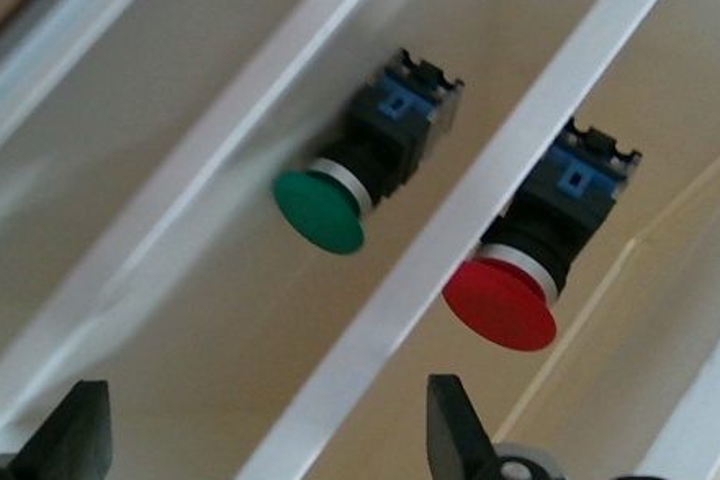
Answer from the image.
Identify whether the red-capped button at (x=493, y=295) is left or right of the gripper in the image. right
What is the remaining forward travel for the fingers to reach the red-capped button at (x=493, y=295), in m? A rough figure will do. 0.03
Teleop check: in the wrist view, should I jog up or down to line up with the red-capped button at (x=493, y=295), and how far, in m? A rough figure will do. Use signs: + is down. -0.02
